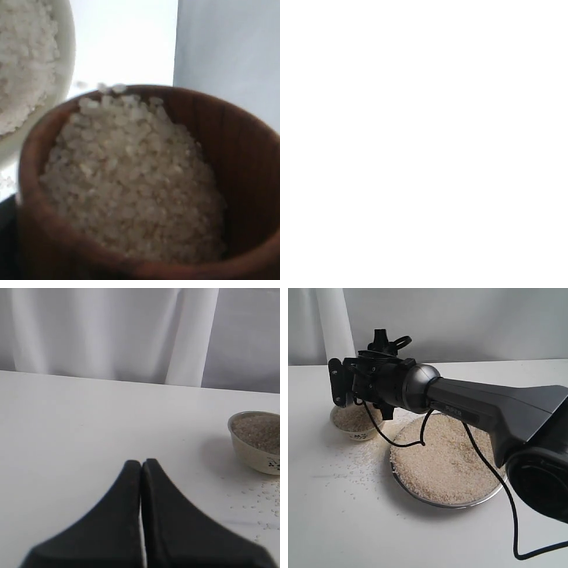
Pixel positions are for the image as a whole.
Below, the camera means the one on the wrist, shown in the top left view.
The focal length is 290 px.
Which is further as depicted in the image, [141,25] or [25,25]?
[141,25]

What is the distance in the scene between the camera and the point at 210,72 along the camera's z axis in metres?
0.38

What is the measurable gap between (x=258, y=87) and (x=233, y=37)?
2.80 inches

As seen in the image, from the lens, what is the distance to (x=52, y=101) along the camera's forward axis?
160 millimetres

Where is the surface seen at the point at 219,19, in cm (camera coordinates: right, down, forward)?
(10.1, -15.3, 36.1)

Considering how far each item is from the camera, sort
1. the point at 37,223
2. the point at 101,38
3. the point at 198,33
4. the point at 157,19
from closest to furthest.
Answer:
the point at 37,223 → the point at 101,38 → the point at 157,19 → the point at 198,33

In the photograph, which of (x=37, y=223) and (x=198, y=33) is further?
(x=198, y=33)

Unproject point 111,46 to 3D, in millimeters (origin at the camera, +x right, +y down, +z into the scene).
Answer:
(-25, -83, 254)

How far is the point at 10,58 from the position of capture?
0.14 meters

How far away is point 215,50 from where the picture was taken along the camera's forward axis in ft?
1.22

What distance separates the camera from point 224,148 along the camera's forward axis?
110 millimetres

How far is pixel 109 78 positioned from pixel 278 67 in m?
0.20

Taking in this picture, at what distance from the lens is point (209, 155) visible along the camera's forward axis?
0.377 feet

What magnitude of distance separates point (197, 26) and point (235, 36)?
55 millimetres

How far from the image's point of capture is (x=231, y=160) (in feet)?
0.35

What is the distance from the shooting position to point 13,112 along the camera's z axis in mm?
148

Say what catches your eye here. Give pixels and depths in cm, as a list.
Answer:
- small reddish-brown wooden cup (249,175): 10.1 cm

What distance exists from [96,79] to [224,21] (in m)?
0.21
